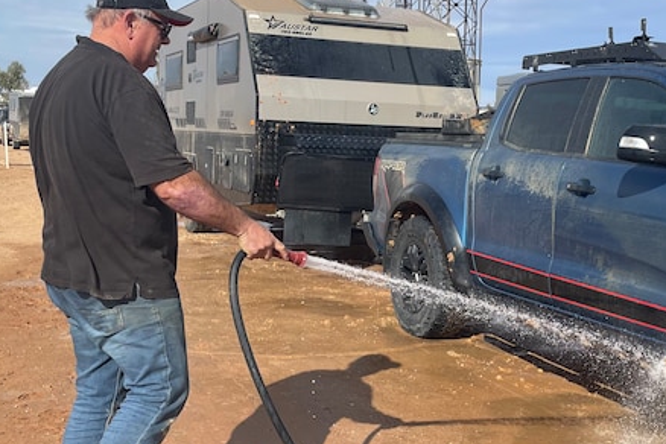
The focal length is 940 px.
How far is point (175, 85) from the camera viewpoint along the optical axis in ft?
46.1

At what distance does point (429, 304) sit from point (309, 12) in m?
5.72

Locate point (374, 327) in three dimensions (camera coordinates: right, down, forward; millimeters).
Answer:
(343, 859, 7639)

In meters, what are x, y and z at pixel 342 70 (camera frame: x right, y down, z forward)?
(0.13, -1.81, 11.35)

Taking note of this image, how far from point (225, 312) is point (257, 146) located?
2.96m

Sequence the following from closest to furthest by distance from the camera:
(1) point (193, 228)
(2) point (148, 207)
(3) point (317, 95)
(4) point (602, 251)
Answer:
(2) point (148, 207)
(4) point (602, 251)
(3) point (317, 95)
(1) point (193, 228)

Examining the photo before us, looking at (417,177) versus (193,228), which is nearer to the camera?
(417,177)

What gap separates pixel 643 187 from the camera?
15.4 ft

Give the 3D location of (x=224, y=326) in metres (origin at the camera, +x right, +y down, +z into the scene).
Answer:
(-0.87, 0.84, 7.67)

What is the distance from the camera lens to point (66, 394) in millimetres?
5673

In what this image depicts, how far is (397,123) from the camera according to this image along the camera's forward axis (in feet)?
37.6

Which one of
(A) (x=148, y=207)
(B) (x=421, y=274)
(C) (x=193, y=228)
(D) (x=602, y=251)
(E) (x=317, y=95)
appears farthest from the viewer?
(C) (x=193, y=228)

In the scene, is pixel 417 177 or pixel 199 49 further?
pixel 199 49

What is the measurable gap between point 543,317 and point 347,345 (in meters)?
1.87

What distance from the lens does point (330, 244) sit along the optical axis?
9298 mm

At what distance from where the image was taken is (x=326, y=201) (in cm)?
954

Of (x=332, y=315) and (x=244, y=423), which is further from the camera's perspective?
(x=332, y=315)

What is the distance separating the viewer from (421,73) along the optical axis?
11.9 meters

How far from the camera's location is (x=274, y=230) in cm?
1083

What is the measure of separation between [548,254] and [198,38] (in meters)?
8.23

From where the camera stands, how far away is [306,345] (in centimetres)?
696

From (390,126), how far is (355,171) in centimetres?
199

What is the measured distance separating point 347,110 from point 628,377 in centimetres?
596
